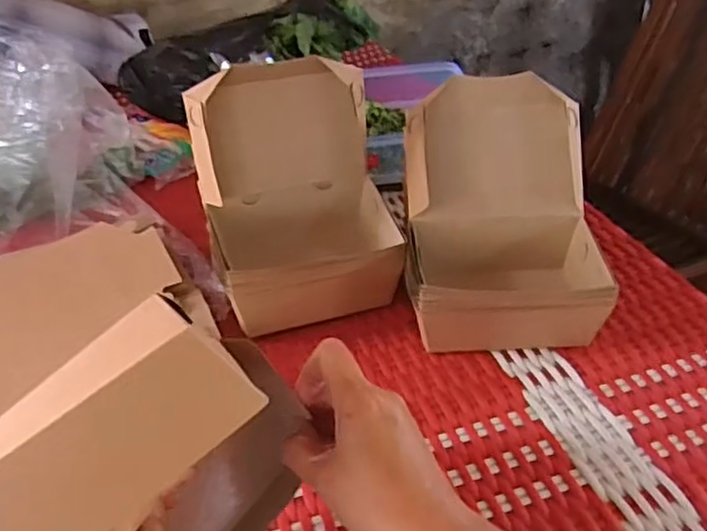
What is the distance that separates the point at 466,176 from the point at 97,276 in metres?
0.324

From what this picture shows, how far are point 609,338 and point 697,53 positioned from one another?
91.8 centimetres

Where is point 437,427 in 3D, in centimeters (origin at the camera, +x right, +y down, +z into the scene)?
(5.8, 11.1, 46.6)

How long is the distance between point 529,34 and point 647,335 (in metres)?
1.169

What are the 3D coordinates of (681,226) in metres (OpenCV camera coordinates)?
(0.552, -0.065, 1.139)

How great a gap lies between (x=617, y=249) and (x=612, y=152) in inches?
32.17

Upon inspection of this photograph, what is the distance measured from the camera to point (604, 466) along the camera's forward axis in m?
0.430

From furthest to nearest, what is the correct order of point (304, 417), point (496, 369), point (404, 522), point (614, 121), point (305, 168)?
1. point (614, 121)
2. point (305, 168)
3. point (496, 369)
4. point (304, 417)
5. point (404, 522)

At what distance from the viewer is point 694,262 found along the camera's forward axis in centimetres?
115.2

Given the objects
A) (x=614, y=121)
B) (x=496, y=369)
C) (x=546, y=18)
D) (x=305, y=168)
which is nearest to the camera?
(x=496, y=369)

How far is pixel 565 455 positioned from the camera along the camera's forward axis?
0.438 meters

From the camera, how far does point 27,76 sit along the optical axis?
2.361ft

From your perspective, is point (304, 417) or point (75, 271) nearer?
point (304, 417)

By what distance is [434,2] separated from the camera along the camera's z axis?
4.591ft

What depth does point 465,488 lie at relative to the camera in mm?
424

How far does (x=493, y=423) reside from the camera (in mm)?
465

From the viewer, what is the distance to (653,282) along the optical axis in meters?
0.565

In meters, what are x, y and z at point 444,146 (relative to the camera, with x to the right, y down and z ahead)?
(0.074, -0.096, 0.547)

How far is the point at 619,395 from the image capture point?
477 mm

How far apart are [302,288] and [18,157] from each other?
399 mm

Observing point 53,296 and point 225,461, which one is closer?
point 225,461

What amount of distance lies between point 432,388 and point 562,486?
11.3cm
